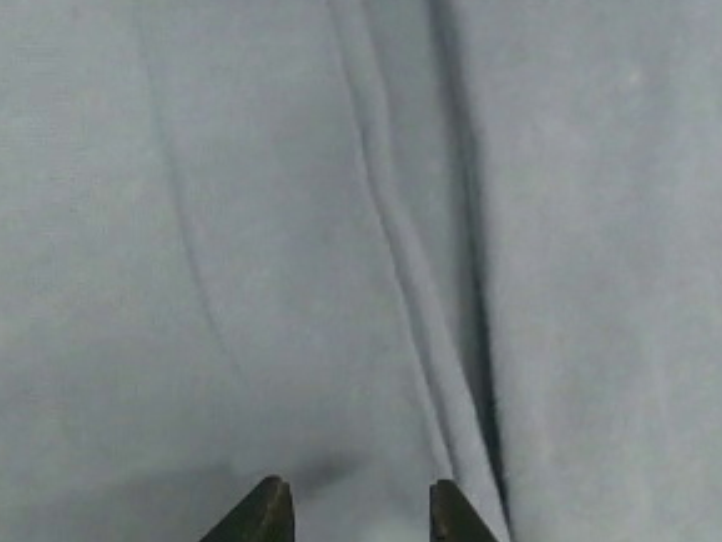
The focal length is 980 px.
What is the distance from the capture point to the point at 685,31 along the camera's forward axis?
170 millimetres

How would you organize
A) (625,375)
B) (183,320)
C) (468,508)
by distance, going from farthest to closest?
(625,375) → (183,320) → (468,508)

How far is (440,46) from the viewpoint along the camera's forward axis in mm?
158

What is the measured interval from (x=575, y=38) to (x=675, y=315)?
0.183 feet

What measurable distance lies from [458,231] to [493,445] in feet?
0.14

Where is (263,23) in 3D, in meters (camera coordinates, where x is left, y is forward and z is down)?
(0.014, 0.148, -0.036)

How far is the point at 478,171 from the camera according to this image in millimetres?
163

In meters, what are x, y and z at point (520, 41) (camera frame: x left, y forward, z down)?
(-0.026, 0.161, -0.037)

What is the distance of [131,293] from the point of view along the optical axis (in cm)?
15.0

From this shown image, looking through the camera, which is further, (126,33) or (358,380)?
(358,380)

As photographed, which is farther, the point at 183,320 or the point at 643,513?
the point at 643,513

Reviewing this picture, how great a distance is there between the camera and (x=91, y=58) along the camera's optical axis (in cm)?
14.2

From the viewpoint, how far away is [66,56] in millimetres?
140

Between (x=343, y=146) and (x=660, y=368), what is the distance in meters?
0.08

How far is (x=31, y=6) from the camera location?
0.452 feet

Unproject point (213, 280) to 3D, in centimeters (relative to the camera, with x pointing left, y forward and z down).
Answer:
(2.3, 15.4, 0.2)

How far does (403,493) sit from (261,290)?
46mm

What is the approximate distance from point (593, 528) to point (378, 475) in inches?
1.92

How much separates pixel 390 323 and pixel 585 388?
4.2cm

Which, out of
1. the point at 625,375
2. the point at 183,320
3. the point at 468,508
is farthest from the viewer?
the point at 625,375

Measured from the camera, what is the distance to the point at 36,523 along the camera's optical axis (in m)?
0.15

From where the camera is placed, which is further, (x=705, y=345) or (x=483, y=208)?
(x=705, y=345)

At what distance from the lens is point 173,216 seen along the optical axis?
0.491 ft
